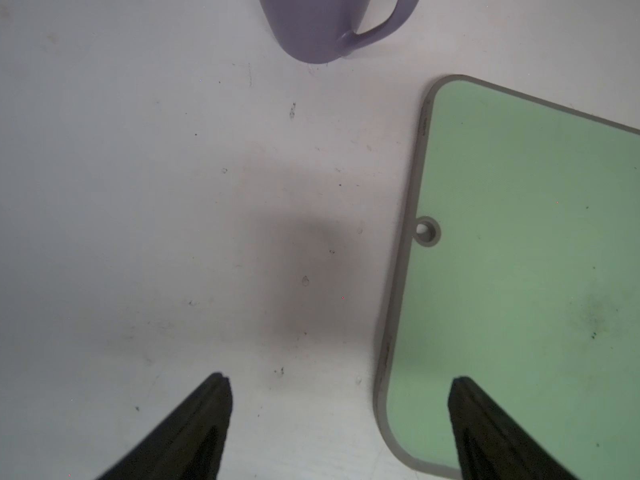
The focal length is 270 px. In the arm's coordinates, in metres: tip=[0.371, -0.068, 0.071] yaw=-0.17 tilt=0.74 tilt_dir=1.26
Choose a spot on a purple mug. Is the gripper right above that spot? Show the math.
Purple mug: at (324, 29)
Spot straight below the gripper: (330, 359)
Offset right in the image ~ -0.009 m
Offset up in the image ~ 0.182 m
Image right, in the arm's axes = (cos(yaw), sin(yaw)) = (cos(-0.17), sin(-0.17)) = (0.986, -0.169)
Image up, in the arm's axes = (-sin(yaw), cos(yaw)) = (0.169, 0.986)
Move = offset right * image right + offset up * image up = -0.009 * (0.986, -0.169) + 0.182 * (0.169, 0.986) = (0.022, 0.181) m
Target = tip + move = (0.371, -0.068) + (0.022, 0.181) = (0.393, 0.113) m
Length of the move = sqrt(0.022**2 + 0.181**2) = 0.182 m
Lined up (within 0.02 m)? 0.182 >= 0.02, so no
